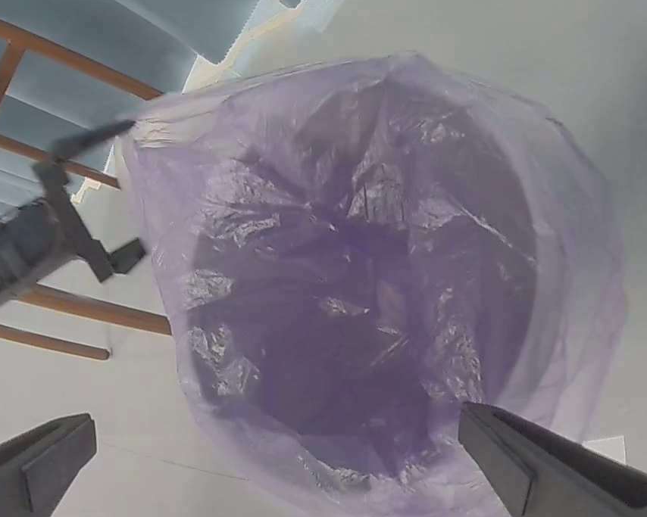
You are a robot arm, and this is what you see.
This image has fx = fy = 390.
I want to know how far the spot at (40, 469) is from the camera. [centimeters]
About 6.0 cm.

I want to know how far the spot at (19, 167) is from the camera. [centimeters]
About 92.2 cm.

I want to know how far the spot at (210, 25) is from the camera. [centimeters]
About 64.8 cm.

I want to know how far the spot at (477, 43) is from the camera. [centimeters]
About 42.5 cm.

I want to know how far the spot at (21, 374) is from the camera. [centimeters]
About 121.7 cm.

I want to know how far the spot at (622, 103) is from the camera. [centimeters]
About 31.6 cm.

